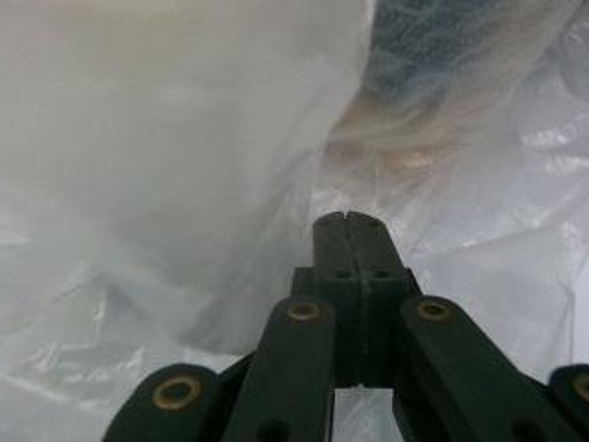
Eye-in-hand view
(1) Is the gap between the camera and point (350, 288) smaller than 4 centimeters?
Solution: no
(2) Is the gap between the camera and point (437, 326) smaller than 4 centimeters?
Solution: no
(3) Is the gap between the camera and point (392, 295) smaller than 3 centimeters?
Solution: no
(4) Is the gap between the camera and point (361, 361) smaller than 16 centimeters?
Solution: yes
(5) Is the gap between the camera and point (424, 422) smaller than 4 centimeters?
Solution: no
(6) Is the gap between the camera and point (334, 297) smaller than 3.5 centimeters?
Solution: no
